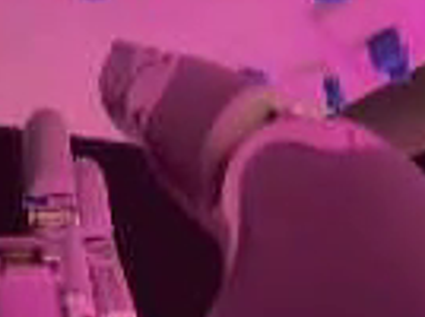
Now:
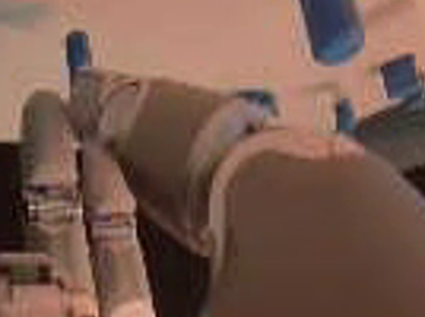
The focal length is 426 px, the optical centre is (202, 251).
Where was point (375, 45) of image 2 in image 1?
[363, 13]
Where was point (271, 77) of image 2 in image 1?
[264, 53]
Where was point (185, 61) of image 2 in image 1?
[185, 37]
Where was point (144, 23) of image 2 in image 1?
out of view
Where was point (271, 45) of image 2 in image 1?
[265, 20]
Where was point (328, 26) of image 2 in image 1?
out of view
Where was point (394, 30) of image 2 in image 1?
out of view
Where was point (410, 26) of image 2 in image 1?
out of view
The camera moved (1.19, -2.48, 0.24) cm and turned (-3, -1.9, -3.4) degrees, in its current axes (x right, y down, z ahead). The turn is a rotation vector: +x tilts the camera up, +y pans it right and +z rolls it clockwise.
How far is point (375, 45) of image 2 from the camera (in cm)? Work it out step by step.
Same point in image 1: (363, 13)
Lens distortion: too large to triangulate
Depth by eye: about 22.2 cm
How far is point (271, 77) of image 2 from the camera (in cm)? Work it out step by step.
Same point in image 1: (264, 53)
Lens distortion: too large to triangulate
Depth by eye: about 24.6 cm
